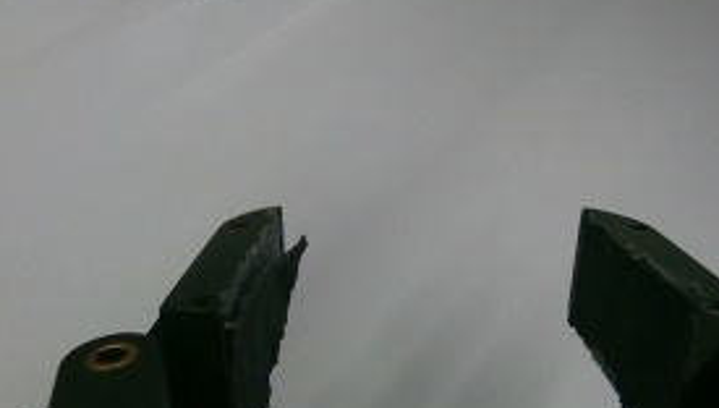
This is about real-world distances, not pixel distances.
### Could you work out the distance between point [594, 370] and point [375, 289]? A rough figure will do. Tell me briefly.
Estimated: 76 mm.

### Could you work out the distance between point [309, 192] and point [137, 391]? A rough figure will do. Tell me briefly.
Estimated: 156 mm.

### Could you work out the distance between point [111, 398] and point [301, 215]? A rough figure will do. Tell me briefly.
Estimated: 150 mm.

### From this vantage point, how far off is point [301, 215]? A rough figure will do. Answer in a sentence.
The depth is 211 mm.

### Point [375, 289] is how far from the camera? A rough figure will do. Answer in a sentence.
The camera is 194 mm from point [375, 289].

### From the camera, how far is point [534, 372]? A rough figure will do. Tell me briefly.
Depth: 178 mm.

### Less than 300 mm from the camera: is that where point [594, 370] is? Answer yes or no.
yes

### How far into the scene is point [111, 398], counting from the camera? A rough figure will do. Answer in a sentence.
The camera is 62 mm from point [111, 398].

